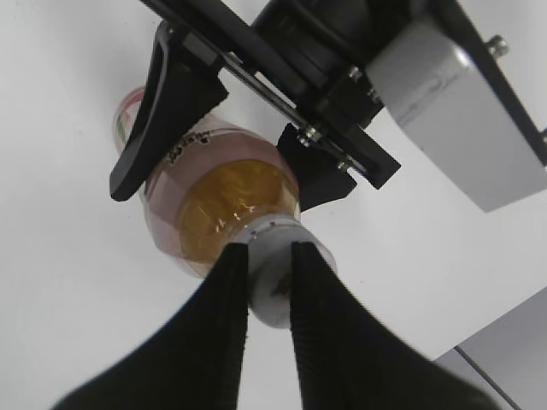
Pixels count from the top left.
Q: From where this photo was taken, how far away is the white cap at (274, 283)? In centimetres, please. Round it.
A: Approximately 11 centimeters
